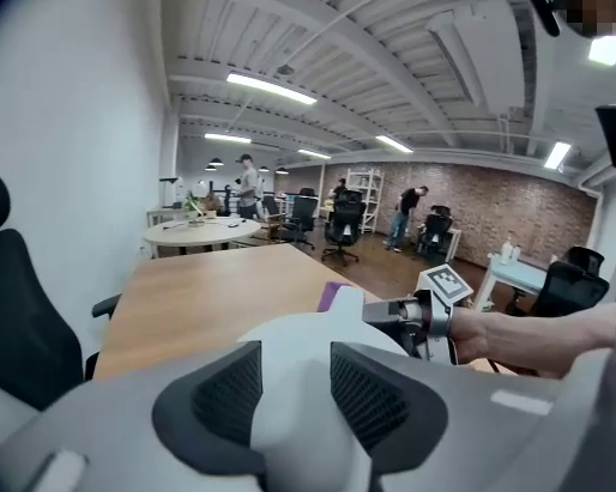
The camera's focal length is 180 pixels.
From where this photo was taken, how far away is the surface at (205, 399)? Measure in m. 0.057 m
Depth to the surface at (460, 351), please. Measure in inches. 6.0 in
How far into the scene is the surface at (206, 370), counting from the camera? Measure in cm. 6.7 cm
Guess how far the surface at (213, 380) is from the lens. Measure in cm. 6.4 cm
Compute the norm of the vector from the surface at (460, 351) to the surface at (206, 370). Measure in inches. 10.1 in
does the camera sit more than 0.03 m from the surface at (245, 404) yes
